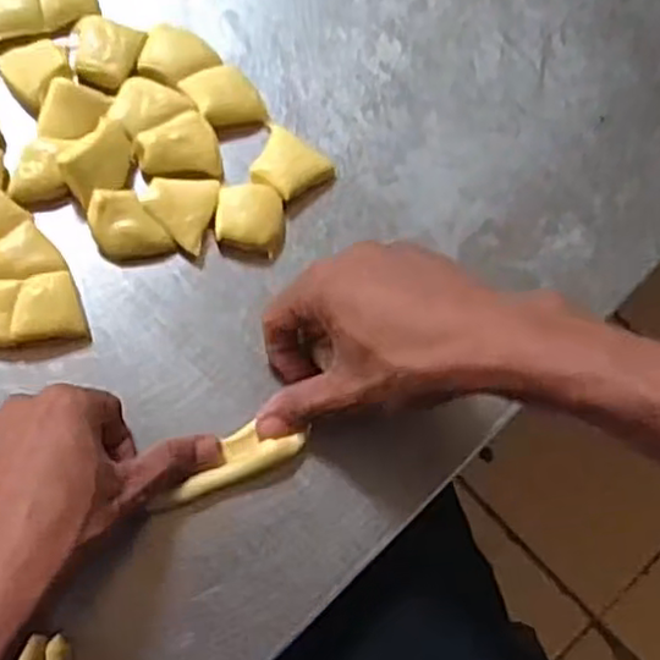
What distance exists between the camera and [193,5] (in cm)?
51.9

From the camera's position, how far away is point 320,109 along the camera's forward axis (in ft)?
1.670

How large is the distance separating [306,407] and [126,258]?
0.451 feet

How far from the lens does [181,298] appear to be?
45.5 centimetres

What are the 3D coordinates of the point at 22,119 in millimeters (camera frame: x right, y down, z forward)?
(-182, -120, 472)

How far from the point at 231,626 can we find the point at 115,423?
4.97 inches

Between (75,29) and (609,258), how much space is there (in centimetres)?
34.0

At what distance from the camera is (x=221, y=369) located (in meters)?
0.448

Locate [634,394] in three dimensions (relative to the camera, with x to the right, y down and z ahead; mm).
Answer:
(115, 28, 324)

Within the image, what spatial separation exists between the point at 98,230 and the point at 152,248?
0.031 meters

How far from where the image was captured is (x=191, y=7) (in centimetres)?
51.9

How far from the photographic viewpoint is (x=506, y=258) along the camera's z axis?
49.6 cm

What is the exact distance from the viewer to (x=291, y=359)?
437 millimetres

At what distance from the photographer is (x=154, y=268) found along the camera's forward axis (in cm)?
45.7

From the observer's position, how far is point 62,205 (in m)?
0.457

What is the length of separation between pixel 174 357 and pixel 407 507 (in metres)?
0.156

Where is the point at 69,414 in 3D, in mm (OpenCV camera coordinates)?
(-122, 40, 355)

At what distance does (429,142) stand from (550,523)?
0.952 m
